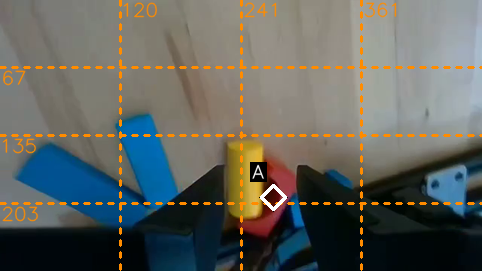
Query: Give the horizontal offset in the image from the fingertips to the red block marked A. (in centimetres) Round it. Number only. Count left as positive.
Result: -2
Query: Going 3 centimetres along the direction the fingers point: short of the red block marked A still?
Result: Yes
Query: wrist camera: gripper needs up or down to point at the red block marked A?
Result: down
